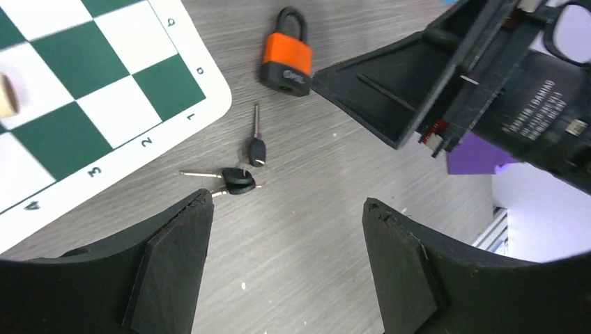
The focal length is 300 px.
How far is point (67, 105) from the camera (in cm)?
18.3
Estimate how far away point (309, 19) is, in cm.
28.3
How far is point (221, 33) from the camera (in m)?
0.235
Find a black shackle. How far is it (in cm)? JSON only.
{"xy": [279, 29], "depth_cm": 25.6}
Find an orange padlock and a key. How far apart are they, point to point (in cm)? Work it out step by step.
Orange padlock: pixel (286, 69), depth ~ 24.7 cm
Key: pixel (257, 149), depth ~ 25.6 cm
Difference in the image plane ~ 7.0 cm
Depth difference = 25.6 - 24.7 = 0.9 cm
Total distance = sqrt(difference in the image plane**2 + depth difference**2) = sqrt(7.0**2 + 0.9**2) = 7.1 cm
